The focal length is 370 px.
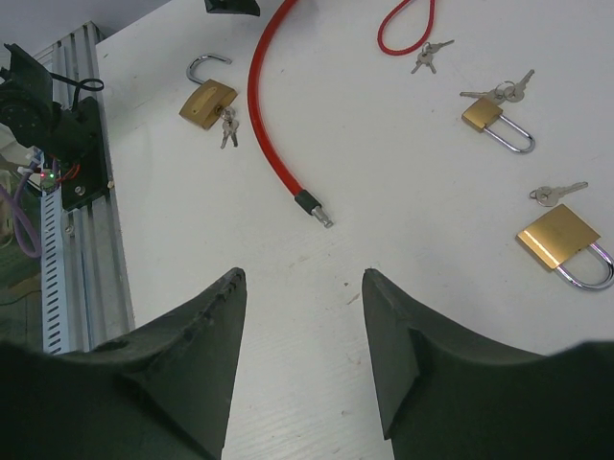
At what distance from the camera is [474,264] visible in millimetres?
331

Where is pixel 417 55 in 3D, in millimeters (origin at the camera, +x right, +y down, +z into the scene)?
(128, -208, 434)

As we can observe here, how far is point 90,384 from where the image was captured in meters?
0.048

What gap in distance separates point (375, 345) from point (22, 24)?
864 millimetres

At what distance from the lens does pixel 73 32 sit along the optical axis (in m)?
0.699

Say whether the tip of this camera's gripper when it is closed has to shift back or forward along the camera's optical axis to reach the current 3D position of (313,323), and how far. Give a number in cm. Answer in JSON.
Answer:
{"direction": "forward", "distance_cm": 20.4}

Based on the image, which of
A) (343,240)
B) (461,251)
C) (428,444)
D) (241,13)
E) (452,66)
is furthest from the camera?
(241,13)

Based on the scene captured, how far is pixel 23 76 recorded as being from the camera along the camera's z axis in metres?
0.434

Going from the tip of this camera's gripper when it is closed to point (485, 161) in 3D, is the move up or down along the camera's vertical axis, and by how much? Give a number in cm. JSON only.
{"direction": "up", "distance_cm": 8.7}

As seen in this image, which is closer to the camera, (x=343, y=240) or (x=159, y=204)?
(x=343, y=240)

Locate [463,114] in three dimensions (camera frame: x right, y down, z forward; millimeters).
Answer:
(158, -120, 377)

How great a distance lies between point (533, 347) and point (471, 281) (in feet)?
0.225

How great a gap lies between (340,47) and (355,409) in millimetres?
422

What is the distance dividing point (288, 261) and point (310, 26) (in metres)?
0.337

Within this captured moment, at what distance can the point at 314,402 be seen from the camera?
32.6cm

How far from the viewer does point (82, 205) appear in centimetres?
50.9

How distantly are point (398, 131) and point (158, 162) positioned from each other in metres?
0.312

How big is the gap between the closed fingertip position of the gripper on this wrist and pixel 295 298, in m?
0.224

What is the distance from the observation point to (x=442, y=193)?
36.4cm

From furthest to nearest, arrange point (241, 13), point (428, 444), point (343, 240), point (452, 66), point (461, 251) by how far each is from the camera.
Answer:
point (241, 13)
point (452, 66)
point (343, 240)
point (461, 251)
point (428, 444)

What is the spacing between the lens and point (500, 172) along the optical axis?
355 millimetres

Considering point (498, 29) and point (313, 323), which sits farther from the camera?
point (498, 29)

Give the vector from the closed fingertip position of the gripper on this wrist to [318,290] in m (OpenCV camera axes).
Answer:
(0.011, 0.039, 0.214)

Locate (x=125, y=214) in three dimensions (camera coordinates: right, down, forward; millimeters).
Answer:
(-236, -24, 478)

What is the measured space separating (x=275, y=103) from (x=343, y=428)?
374mm

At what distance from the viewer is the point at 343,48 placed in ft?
1.558

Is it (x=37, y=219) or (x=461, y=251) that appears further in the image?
(x=37, y=219)
